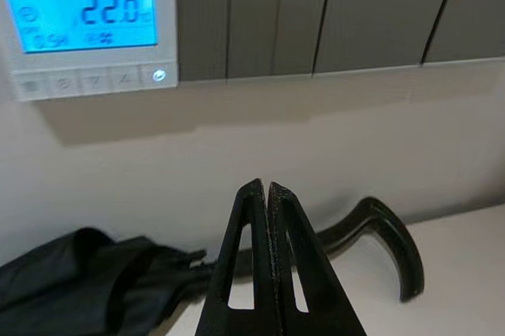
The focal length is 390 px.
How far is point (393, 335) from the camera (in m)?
0.312
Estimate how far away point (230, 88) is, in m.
0.255
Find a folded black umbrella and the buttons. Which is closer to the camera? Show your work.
Folded black umbrella: pixel (91, 283), depth ≈ 24.5 cm
Buttons: pixel (91, 81), depth ≈ 20.6 cm
Compare the depths: 20.6 < 24.5
Closer to the camera: buttons
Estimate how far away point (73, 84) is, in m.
0.204
